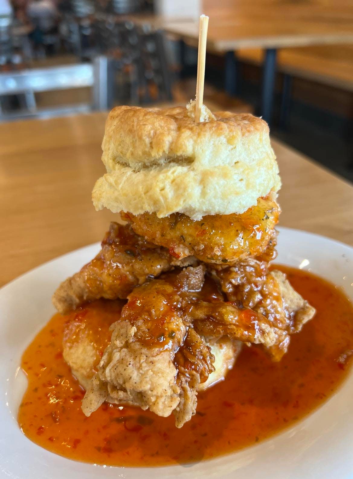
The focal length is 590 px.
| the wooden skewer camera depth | 25.0 cm |
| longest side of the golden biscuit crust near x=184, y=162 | 7.3 cm |
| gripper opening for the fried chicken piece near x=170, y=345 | 5.1 cm |
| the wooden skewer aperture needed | 0.3 cm |
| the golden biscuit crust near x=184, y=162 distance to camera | 25.0 cm |
